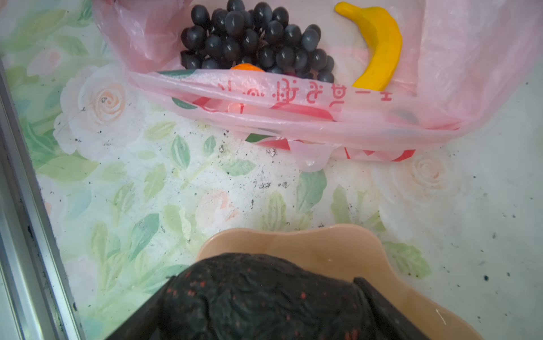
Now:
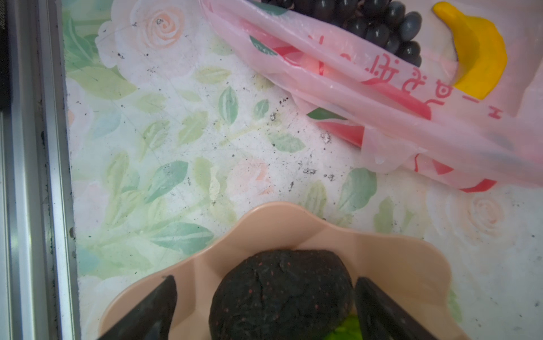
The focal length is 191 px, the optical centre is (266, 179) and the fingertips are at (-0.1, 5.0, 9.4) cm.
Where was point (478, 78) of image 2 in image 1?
[380, 61]
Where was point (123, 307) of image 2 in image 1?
out of view
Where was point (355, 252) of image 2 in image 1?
[307, 248]
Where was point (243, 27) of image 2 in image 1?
[166, 92]
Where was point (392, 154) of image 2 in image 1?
[317, 155]
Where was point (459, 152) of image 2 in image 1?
[367, 137]
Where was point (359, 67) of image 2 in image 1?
[266, 95]
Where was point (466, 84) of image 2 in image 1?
[372, 70]
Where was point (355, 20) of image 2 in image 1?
[262, 49]
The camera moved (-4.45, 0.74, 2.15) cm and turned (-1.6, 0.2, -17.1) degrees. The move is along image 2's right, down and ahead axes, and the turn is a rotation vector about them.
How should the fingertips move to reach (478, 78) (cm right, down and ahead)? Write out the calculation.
Match in image 1: (380, 61)
Lens distortion: small
With the camera's turn undone = (380, 61) rotated by (1.6, -0.2, 17.1) degrees = (412, 93)
Disparity in x = 412 - 478 = -66 px
Pixels from centre = 412 - 266 = 146 px
Depth = (focal length * move right - pixels from centre * move ahead) / disparity = (191 * (-4.45) - 146 * 2.15) / (-66) = (-849.95 - 313.9) / (-66) = -1163.85 / (-66) = 17.6 cm
Right of the camera ≈ 19.6 cm
Down from the camera ≈ -8.8 cm
From the fingertips = (right, down, depth) - fingertips = (19.6, -8.8, 17.6) - (-0.1, 5.0, 9.4) = (19.7, -13.8, 8.2) cm
Between the fingers? no
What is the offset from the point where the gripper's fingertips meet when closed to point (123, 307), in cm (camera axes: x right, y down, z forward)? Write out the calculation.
Match in image 1: out of view, so can't triangulate
Depth ≈ 10.0 cm
Right of the camera ≈ -7.5 cm
Down from the camera ≈ 6.2 cm
From the fingertips = (right, down, depth) - fingertips = (-7.5, 6.2, 10.0) - (-0.1, 5.0, 9.4) = (-7.4, 1.2, 0.6) cm
Between the fingers? no
